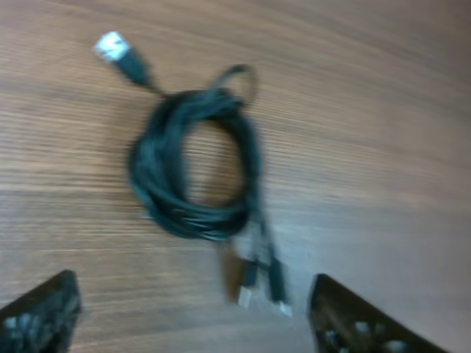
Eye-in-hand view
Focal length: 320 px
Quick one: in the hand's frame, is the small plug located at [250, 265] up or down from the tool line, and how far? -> down: 7 centimeters
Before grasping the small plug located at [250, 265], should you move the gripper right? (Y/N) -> Y
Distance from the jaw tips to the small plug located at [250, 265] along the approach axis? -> about 9 centimeters
